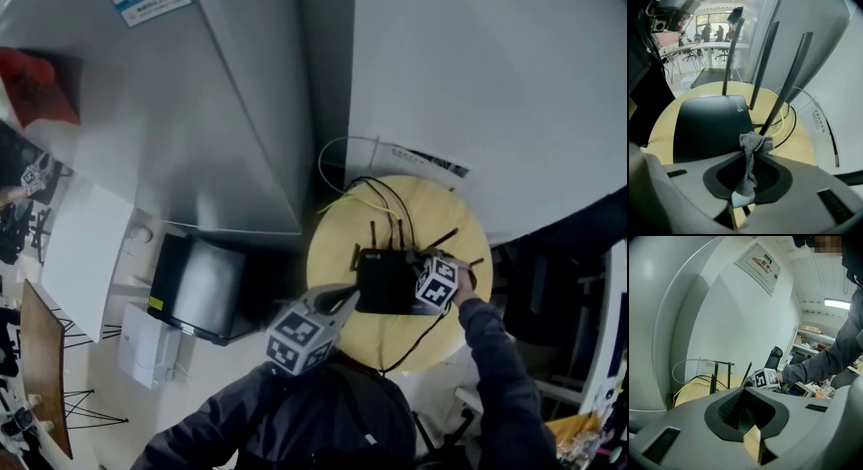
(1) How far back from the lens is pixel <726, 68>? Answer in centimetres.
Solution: 13.5
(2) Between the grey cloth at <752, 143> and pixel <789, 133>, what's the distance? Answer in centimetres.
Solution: 18.4
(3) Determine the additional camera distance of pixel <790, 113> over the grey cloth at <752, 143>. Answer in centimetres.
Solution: 16.4
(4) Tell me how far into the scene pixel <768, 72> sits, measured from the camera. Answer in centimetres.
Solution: 33.3
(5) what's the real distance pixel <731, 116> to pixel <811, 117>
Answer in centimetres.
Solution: 35.1
